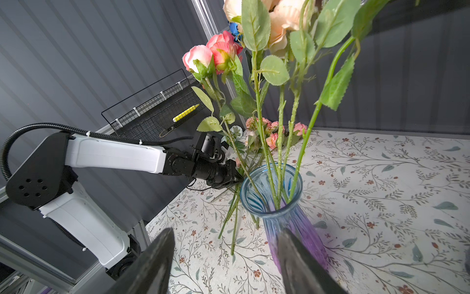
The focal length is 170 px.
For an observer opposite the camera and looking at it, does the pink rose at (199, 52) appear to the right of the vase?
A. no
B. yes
B
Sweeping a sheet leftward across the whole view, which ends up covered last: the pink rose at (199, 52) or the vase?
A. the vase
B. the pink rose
B
